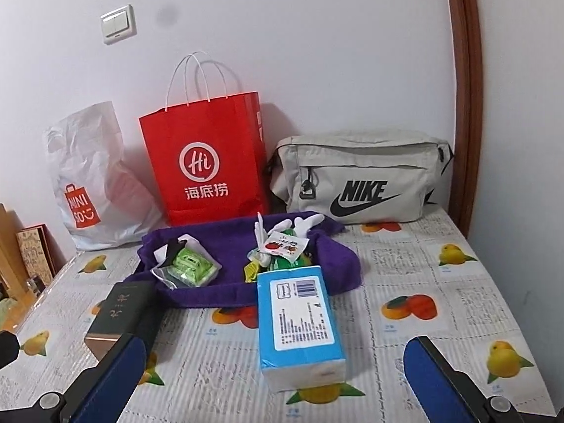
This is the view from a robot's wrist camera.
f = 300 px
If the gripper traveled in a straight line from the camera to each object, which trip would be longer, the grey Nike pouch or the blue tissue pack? the grey Nike pouch
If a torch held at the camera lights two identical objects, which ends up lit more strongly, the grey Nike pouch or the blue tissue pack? the blue tissue pack
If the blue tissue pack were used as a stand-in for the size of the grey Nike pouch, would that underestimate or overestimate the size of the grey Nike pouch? underestimate
